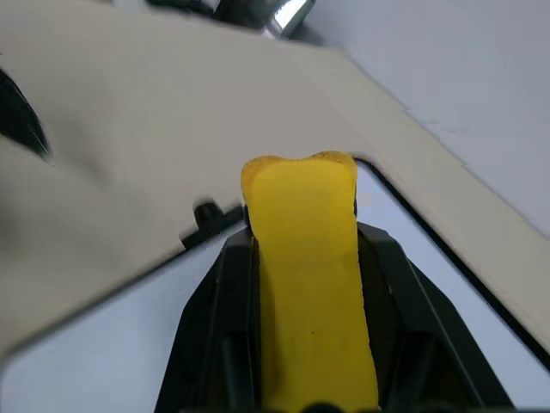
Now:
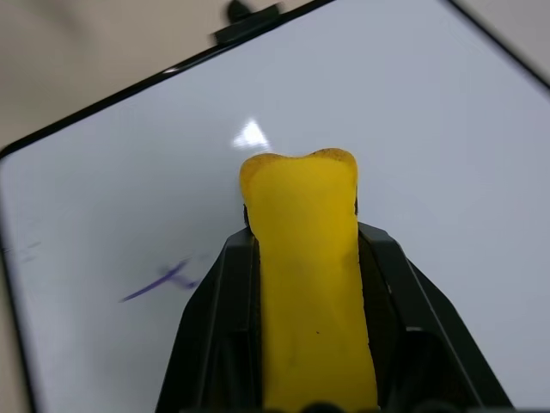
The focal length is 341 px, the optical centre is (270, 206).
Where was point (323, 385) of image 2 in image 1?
moved
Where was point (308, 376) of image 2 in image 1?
moved
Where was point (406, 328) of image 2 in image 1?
on the gripper
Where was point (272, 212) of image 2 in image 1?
moved
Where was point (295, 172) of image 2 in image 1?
moved
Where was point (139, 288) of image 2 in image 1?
out of view
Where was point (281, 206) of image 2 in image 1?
moved
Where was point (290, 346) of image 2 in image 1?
moved
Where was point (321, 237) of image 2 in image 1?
moved
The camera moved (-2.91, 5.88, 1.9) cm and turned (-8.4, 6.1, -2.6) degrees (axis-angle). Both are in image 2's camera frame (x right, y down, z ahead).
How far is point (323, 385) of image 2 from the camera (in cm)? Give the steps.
Same point in image 1: it moved, so can't triangulate
Depth ~ 6.9 cm
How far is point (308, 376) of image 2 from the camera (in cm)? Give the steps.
Same point in image 1: it moved, so can't triangulate
Depth ~ 7.0 cm
